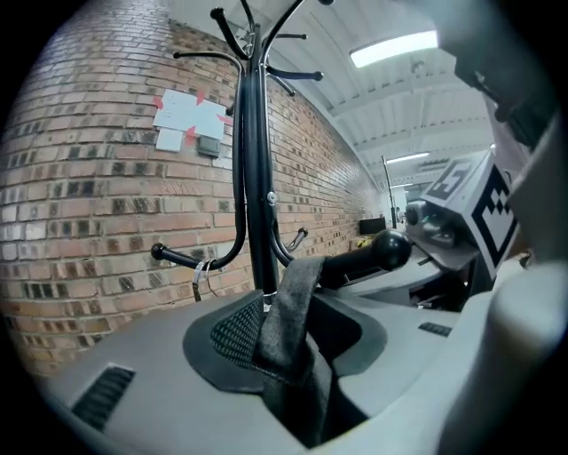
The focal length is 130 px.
Query: Does pixel (218, 289) lie farther from the camera than pixel (302, 187)? True or false?
Result: False
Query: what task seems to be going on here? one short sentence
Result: A strap is being hung on or taken off a coat rack hook.
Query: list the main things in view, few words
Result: coat rack, grey strap, brick wall, taped papers, cube with black-and-white markers
Query: what's the real distance pixel (385, 154) to the coat rack @ (252, 178)
Result: Approx. 403 cm
Query: Depth to the coat rack @ (252, 178), please.
Result: Approx. 15 cm
Query: Which is closer: pixel (247, 125), pixel (385, 154)?
Result: Pixel (247, 125)
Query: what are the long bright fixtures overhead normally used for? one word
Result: Lighting
